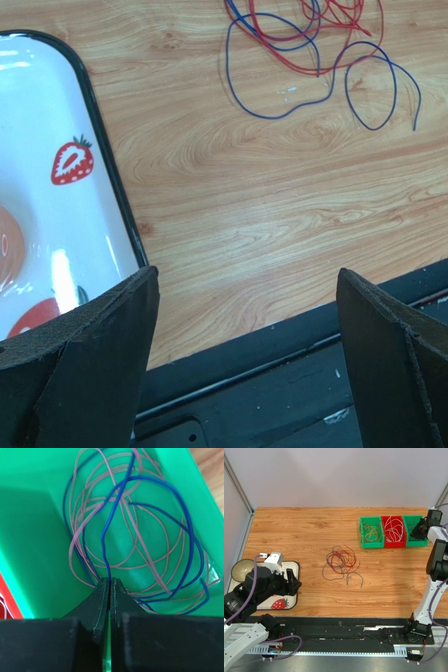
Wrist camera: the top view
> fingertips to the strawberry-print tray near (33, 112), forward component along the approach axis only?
194 millimeters
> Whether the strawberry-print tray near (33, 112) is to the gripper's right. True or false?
false
